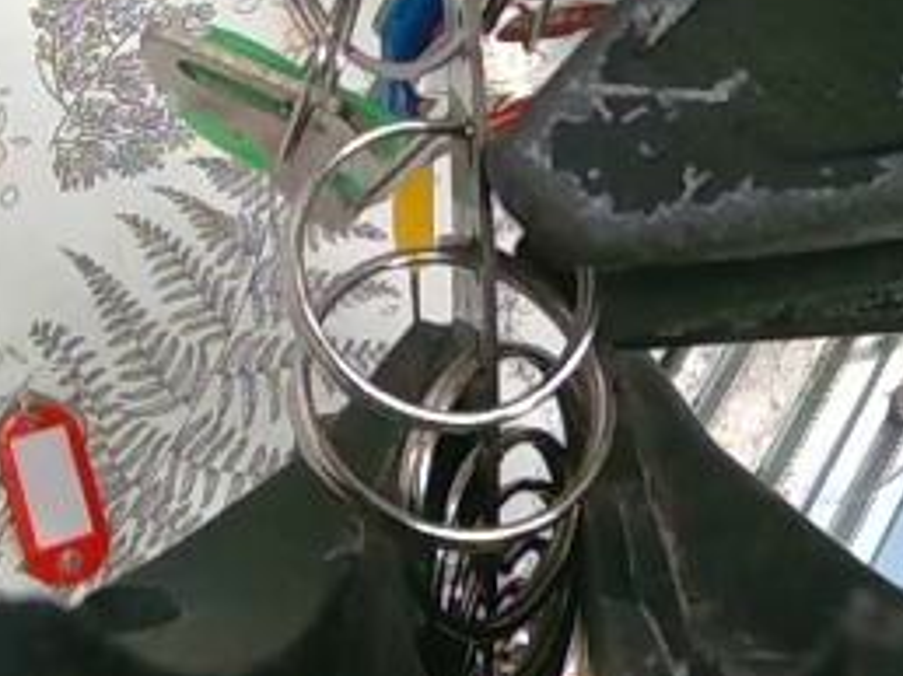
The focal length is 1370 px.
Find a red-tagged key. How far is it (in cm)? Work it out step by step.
Location: (43, 492)
Edge pixels: (7, 506), (95, 484)
Size in the image = sqrt((95 - 7)^2 + (506 - 484)^2) = 91 px
True size: about 2.3 cm
Distance = focal length * true size / size in the image = 1370 * 2.3 / 91 = 34.6 cm
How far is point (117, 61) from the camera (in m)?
0.398
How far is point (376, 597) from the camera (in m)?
0.076
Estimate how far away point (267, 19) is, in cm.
41.6
